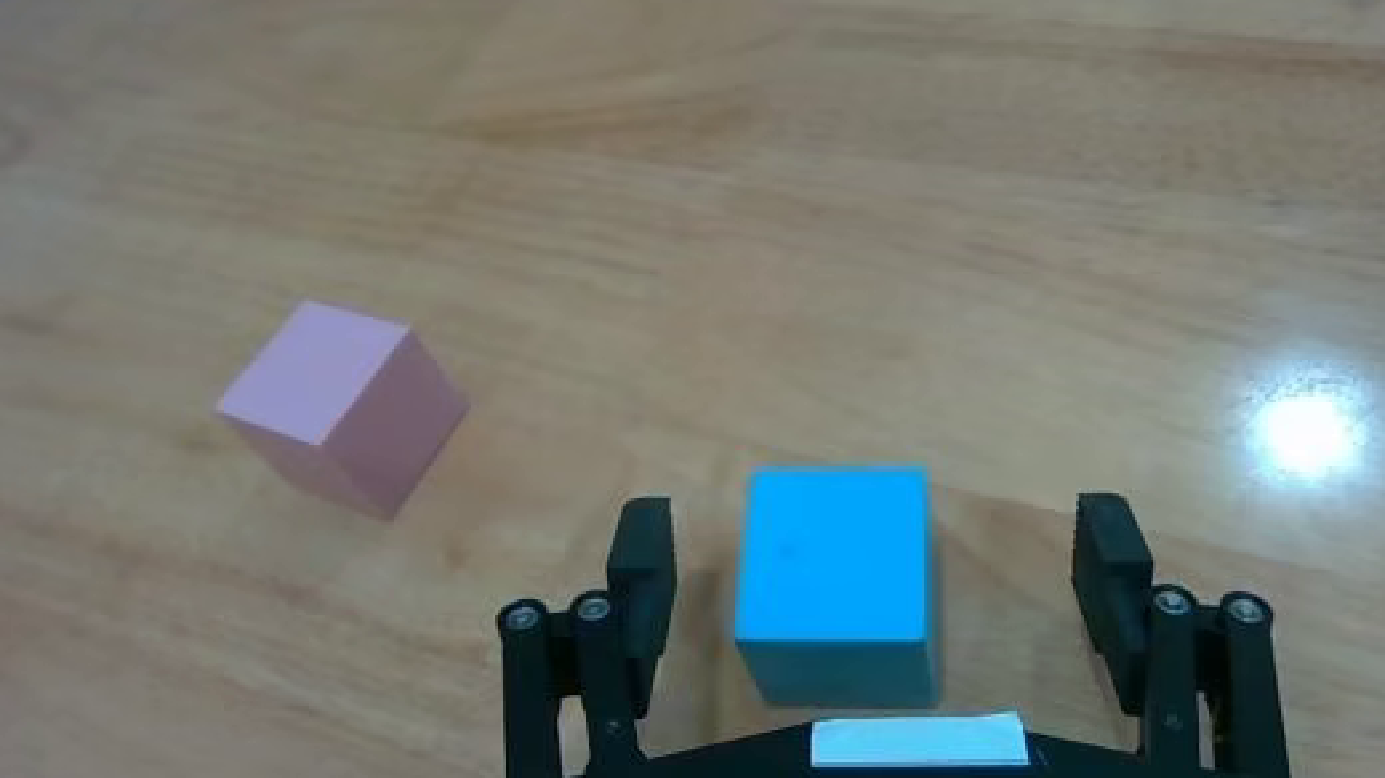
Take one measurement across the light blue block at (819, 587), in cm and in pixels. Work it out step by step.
True size ≈ 3.1 cm
Edges: (736, 587), (936, 587)
Size in the image = 936 - 736 = 200 px
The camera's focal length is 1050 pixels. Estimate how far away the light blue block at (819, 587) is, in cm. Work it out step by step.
Distance = focal length · true size / size in the image = 1050 · 3.1 / 200 = 16.3 cm
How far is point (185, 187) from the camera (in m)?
0.312
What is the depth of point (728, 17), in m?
0.327
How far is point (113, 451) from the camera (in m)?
0.246
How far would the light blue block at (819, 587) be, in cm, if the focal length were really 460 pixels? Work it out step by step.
Distance = focal length · true size / size in the image = 460 · 3.1 / 200 = 7.1 cm
